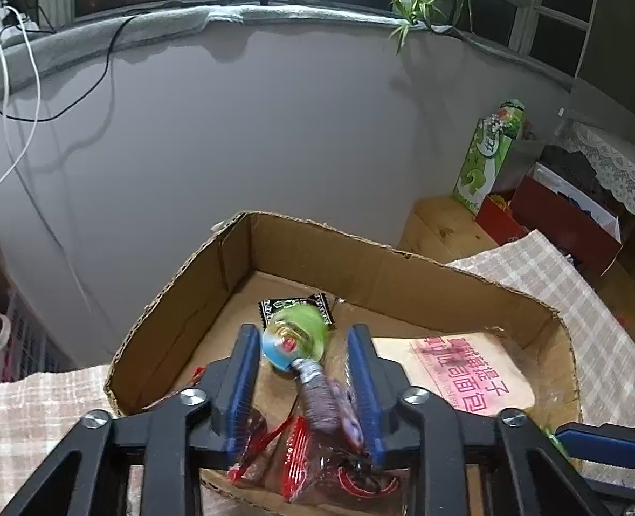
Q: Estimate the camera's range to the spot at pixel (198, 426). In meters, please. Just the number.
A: 0.069
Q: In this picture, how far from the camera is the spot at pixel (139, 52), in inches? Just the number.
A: 13.8
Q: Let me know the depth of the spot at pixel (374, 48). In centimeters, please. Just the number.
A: 49.2
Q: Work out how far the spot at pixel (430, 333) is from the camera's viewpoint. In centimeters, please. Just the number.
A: 24.3
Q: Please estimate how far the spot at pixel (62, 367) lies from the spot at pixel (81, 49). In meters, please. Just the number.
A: 0.748
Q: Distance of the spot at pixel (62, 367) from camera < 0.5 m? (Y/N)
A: N
